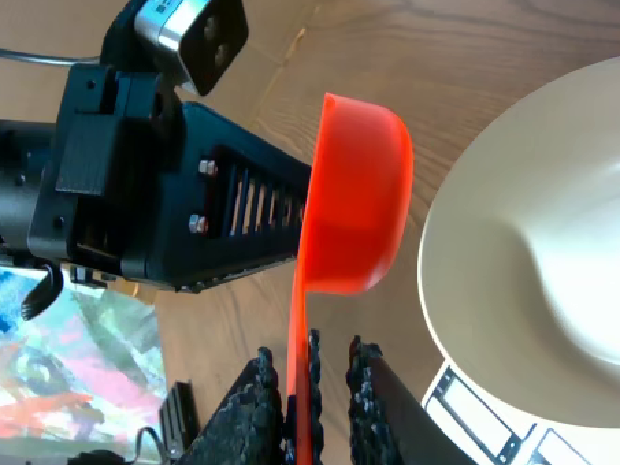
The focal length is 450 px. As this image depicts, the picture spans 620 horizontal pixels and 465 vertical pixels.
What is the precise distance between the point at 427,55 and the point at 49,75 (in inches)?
25.27

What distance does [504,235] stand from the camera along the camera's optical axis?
0.886 ft

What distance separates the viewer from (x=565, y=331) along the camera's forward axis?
0.239m

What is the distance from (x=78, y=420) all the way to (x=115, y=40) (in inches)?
44.32

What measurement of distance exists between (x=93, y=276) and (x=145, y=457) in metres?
0.524

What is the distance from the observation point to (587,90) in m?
0.217

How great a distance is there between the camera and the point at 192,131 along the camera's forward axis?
0.153 meters

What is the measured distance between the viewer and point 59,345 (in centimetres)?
96.5

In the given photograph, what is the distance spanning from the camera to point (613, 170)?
0.239m

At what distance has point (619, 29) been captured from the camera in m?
0.328

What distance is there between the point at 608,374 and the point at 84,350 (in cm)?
103.5

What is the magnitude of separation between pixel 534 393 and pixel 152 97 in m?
0.200

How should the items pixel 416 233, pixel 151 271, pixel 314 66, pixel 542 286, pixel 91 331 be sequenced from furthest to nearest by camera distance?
pixel 91 331 > pixel 314 66 > pixel 416 233 > pixel 542 286 > pixel 151 271

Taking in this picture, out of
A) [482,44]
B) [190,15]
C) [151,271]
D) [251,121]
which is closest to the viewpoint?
[151,271]

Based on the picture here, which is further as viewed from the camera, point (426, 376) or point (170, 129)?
point (426, 376)

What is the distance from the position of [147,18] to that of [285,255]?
10.3cm

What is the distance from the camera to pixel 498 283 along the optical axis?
26.3 cm

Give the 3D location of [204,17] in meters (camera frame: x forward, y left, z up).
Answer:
(0.168, 0.041, 0.083)

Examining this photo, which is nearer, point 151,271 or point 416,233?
point 151,271

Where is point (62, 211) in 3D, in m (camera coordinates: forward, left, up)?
(0.126, 0.071, 0.006)

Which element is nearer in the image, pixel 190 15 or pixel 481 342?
pixel 190 15

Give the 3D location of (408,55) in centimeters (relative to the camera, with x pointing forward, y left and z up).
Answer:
(54.3, -12.0, 21.7)

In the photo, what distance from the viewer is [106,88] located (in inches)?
5.39
